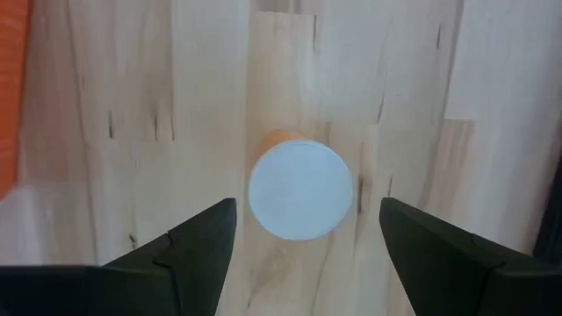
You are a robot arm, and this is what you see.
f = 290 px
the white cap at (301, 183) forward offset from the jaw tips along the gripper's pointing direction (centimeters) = 1.3
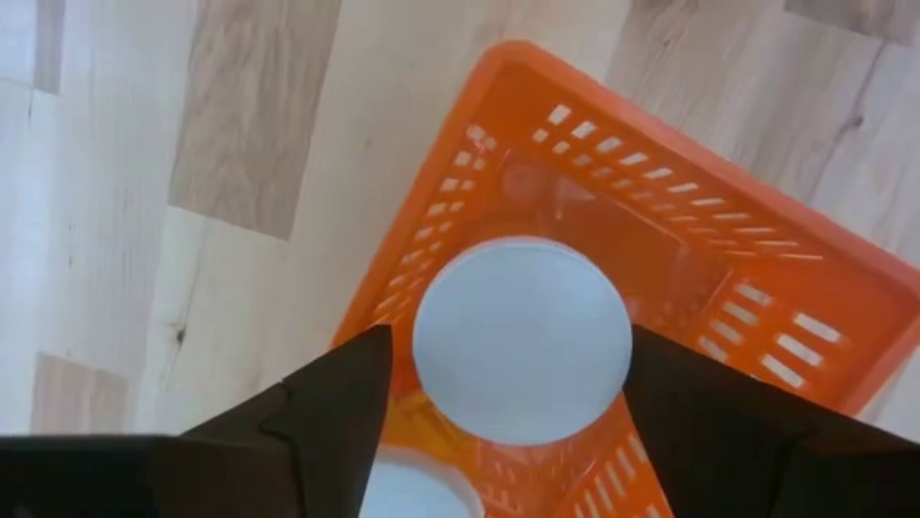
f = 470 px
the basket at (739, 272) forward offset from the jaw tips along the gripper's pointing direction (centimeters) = 4.3
